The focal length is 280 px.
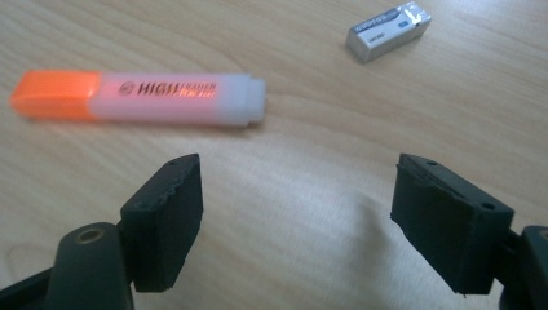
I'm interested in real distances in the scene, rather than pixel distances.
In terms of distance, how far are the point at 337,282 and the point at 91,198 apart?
110mm

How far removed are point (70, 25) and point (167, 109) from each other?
0.347ft

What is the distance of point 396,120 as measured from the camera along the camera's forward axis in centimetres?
13.5

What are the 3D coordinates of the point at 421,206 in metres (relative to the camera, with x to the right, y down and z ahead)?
(0.042, 0.014, 0.078)

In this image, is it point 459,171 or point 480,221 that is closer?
point 480,221

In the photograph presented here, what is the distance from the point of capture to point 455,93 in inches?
5.56

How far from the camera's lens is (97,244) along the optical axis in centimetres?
5.8

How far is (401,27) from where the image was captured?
147mm

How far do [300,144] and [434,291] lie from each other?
78 mm

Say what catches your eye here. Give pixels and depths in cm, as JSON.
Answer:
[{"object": "orange highlighter", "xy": [140, 97], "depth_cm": 12.9}]

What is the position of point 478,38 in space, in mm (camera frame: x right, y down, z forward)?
(115, -66, 157)

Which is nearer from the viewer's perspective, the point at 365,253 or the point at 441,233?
the point at 441,233

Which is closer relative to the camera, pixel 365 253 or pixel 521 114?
pixel 365 253

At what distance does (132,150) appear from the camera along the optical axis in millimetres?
133

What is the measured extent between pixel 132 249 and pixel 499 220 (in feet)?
0.269

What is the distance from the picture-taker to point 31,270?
0.363ft

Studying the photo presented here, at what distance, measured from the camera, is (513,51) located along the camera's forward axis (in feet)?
0.498

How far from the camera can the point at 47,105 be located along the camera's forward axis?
0.432 feet
